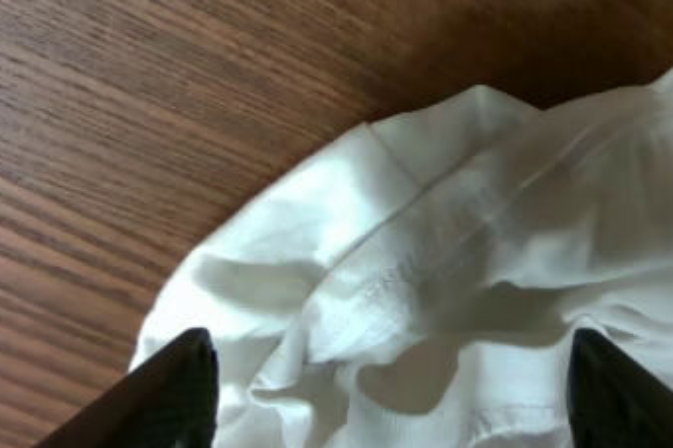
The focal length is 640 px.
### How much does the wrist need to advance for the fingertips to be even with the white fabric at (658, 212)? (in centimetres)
4 cm

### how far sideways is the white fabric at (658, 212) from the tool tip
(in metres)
right 0.05 m

